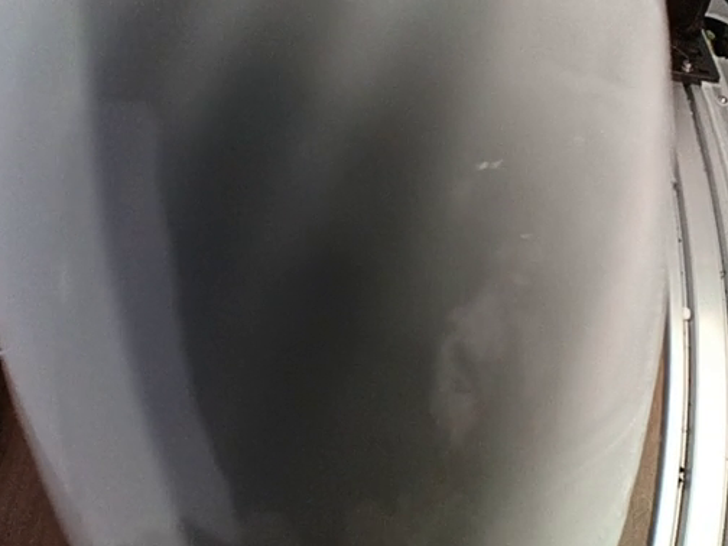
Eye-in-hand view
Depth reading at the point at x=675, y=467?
211 mm.
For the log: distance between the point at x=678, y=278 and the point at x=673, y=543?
162 mm.
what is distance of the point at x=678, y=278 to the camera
266 mm.
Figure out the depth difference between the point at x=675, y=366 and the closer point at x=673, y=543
50 mm.
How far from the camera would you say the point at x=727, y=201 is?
284 mm.
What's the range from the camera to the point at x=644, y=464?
217 mm.
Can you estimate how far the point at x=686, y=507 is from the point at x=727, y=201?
218 mm.
